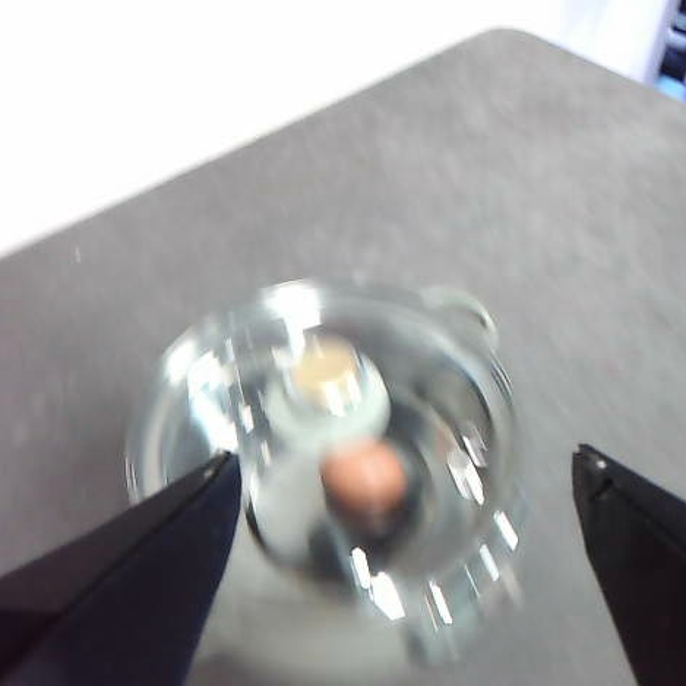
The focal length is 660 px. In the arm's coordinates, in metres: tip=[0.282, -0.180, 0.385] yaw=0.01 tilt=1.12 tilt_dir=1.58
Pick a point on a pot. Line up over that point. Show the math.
Pot: at (325, 452)
Where the gripper would land: below the image
Gap right in the image: about -0.045 m
Gap up in the image: about 0.134 m
Image right, in the arm's axes = (cos(yaw), sin(yaw)) = (cos(0.01), sin(0.01)) = (1.000, 0.010)
Image up, in the arm's axes = (-sin(yaw), cos(yaw)) = (-0.010, 1.000)
Move = gap right * image right + gap up * image up = -0.045 * (1.000, 0.010) + 0.134 * (-0.010, 1.000) = (-0.046, 0.134) m
Target = tip + move = (0.282, -0.180) + (-0.046, 0.134) = (0.236, -0.046) m
Length of the move = sqrt((-0.046)^2 + 0.134^2) = 0.142 m
Lined up already (within 0.02 m)? 0.142 >= 0.02, so no
